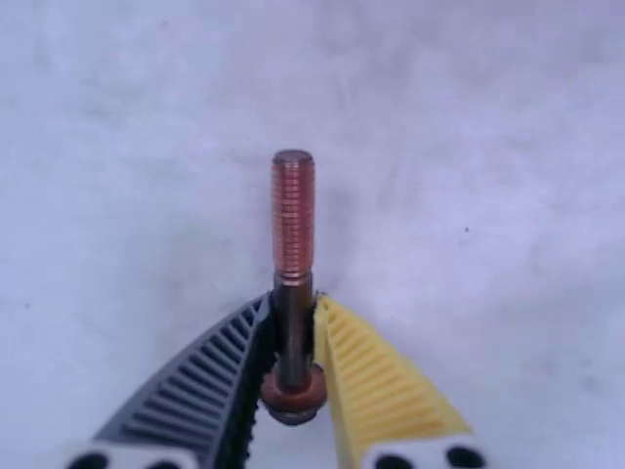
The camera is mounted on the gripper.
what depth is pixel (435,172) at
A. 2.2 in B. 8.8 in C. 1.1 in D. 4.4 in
D
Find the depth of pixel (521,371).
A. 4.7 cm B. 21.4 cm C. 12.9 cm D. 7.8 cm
C
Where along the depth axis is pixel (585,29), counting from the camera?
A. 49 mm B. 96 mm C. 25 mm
B
